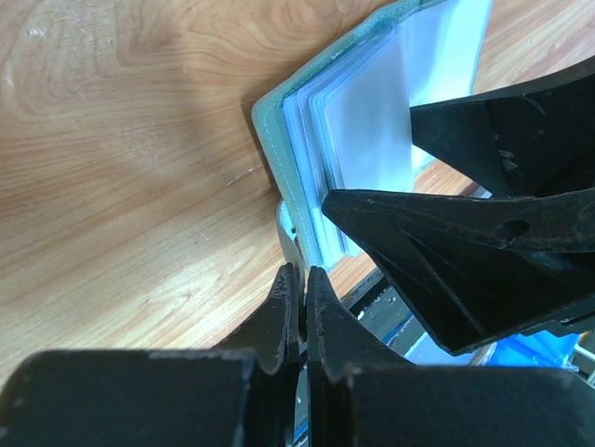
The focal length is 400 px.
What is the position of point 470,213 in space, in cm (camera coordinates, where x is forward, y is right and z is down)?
(12.2, 5.3, -0.3)

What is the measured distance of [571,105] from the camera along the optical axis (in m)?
0.151

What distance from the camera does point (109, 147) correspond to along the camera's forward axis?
0.117 meters

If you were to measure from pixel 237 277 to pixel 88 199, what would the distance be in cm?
7.5

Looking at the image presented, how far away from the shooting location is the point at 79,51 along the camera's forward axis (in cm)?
10.2

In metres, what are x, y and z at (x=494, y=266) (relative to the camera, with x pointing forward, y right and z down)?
(0.128, 0.064, 0.014)

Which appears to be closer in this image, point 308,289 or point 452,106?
point 308,289

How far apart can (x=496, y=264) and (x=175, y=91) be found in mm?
114

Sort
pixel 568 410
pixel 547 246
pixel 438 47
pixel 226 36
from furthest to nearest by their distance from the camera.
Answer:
1. pixel 438 47
2. pixel 226 36
3. pixel 547 246
4. pixel 568 410

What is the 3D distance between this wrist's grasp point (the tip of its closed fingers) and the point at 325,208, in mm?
32

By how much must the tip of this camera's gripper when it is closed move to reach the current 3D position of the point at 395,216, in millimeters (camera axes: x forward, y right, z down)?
(-7, 32, -21)

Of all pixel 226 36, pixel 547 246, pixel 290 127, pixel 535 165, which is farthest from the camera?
pixel 535 165

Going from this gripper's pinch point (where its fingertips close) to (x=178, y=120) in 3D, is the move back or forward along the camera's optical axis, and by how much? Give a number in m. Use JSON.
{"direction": "back", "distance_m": 0.021}

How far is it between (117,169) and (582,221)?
12.6 cm

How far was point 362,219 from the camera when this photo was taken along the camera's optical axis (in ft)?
0.507

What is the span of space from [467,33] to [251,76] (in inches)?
5.42

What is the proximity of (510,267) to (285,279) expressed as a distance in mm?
70

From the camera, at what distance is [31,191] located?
0.107 m

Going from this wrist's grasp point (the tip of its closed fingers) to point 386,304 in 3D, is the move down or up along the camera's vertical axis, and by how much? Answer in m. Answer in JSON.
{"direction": "down", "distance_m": 0.045}

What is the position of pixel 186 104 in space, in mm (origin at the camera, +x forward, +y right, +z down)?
(128, -35, -38)

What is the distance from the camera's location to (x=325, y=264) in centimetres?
20.2

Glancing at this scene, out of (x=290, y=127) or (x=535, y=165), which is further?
(x=535, y=165)

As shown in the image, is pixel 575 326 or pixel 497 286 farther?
pixel 497 286

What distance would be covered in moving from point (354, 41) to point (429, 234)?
83mm

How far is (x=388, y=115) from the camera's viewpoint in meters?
0.183

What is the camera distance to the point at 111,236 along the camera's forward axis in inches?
5.05

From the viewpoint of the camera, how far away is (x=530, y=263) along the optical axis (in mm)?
114
